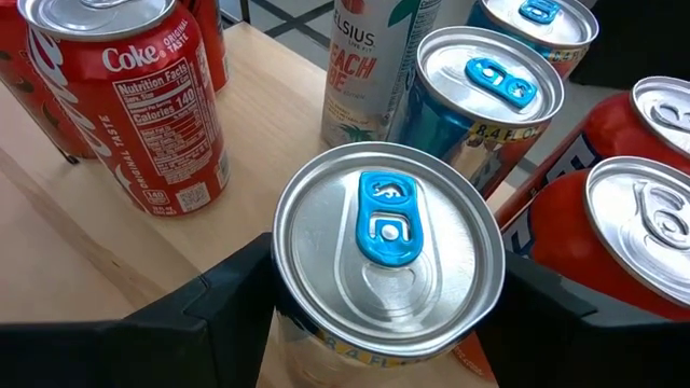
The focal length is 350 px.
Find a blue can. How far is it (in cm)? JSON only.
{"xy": [482, 104], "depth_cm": 10.9}
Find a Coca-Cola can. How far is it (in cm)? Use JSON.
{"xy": [119, 55], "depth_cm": 12.7}
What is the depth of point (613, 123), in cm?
14.6
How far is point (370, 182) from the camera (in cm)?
9.0
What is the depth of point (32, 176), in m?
0.27
